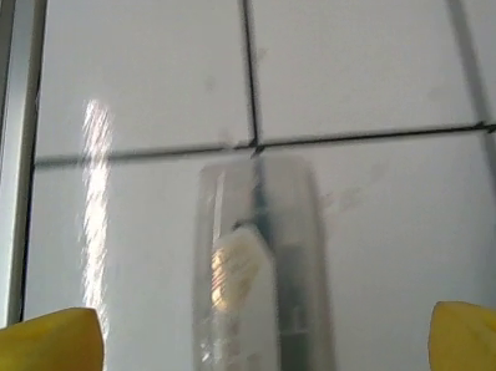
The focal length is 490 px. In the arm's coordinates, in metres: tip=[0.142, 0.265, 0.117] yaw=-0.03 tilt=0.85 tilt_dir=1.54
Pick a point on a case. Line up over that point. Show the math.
Case: pixel (258, 306)
Spot straight below the gripper: (261, 339)
Offset right in the picture ≈ -0.001 m
Offset up in the picture ≈ 0.012 m
Picture right, in the arm's axes = (cos(yaw), sin(yaw)) = (cos(-0.03), sin(-0.03)) = (1.000, -0.030)
Picture up, in the arm's axes = (-sin(yaw), cos(yaw)) = (0.030, 1.000)
Move = offset right · picture right + offset up · picture up = -0.001 · (1.000, -0.030) + 0.012 · (0.030, 1.000) = (-0.001, 0.012) m
Target = tip + move = (0.142, 0.265) + (-0.001, 0.012) = (0.141, 0.277) m
Distance to move = √((-0.001)² + 0.012²) = 0.012 m
Already lined up (within 0.02 m)? 0.012 < 0.02, so yes
